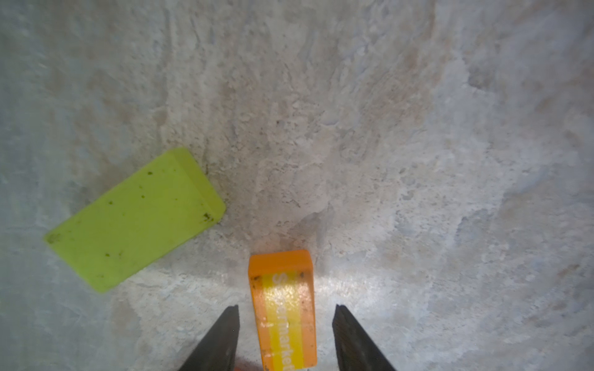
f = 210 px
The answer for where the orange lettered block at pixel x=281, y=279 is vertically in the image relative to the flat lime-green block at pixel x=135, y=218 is down.
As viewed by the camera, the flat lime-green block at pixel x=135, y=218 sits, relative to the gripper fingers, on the left.
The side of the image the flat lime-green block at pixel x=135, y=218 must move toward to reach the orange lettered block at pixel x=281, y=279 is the right.
